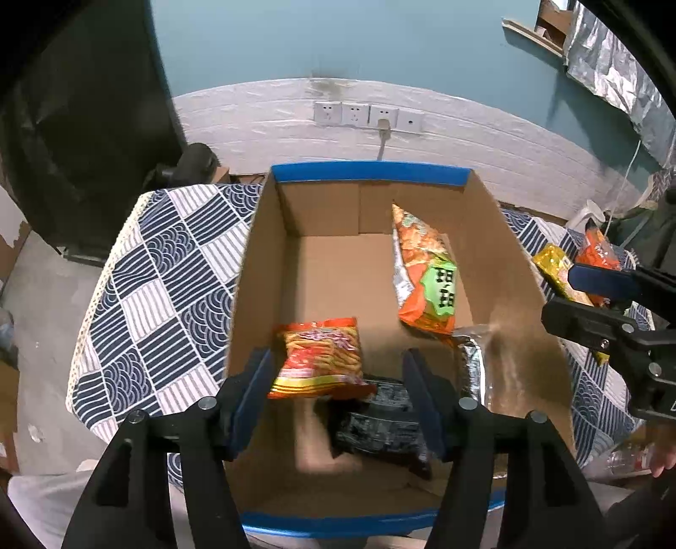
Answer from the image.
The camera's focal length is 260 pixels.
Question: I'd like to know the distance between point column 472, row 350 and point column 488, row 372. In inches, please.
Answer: 1.1 inches

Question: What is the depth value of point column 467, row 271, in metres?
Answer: 0.278 metres

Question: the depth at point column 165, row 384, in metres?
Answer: 0.235 metres

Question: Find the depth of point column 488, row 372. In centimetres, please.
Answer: 20.0 centimetres

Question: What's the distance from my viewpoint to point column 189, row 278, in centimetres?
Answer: 30.5 centimetres

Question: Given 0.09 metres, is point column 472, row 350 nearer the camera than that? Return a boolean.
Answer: False

